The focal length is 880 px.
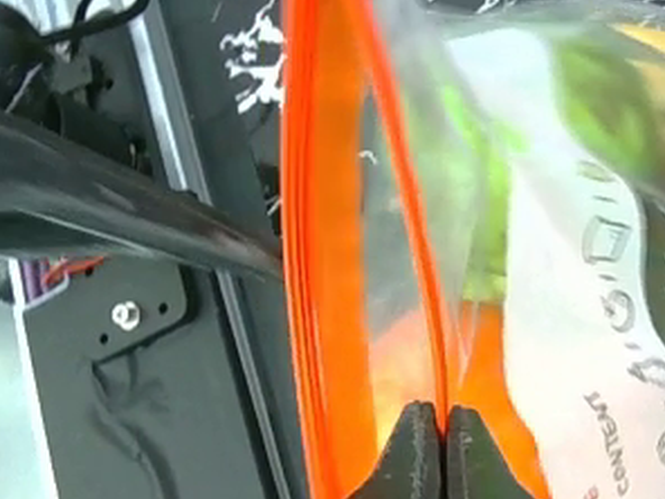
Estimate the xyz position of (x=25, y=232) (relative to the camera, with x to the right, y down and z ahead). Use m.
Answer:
(-0.054, -0.003, 0.166)

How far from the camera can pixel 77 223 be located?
0.155 meters

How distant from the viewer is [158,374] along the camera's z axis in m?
0.467

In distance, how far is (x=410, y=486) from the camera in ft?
0.338

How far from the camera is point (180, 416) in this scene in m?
0.454

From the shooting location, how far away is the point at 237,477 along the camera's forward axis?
1.415 ft

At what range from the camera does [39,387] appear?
1.651ft

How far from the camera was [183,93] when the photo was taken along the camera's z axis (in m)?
0.510

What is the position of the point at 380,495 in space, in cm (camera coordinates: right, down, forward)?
(0.6, 2.8, 10.0)

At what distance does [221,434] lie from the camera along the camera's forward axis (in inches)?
17.37

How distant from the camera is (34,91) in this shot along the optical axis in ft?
1.361

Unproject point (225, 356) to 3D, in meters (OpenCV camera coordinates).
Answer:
(-0.052, 0.054, 0.451)
